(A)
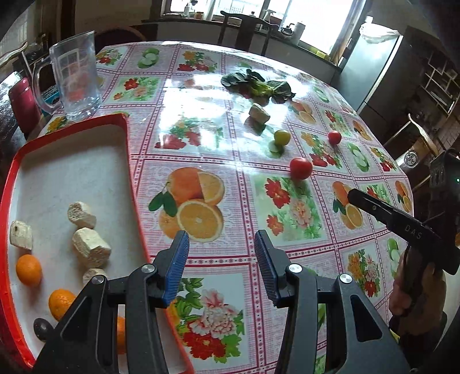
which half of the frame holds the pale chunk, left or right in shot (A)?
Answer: left
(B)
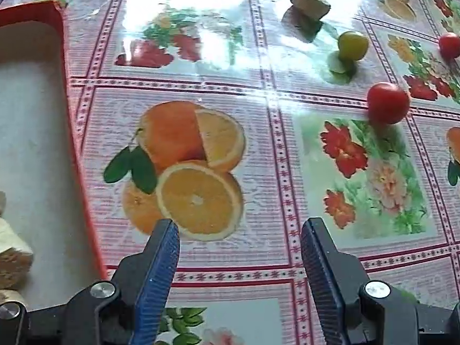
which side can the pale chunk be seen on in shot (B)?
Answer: left
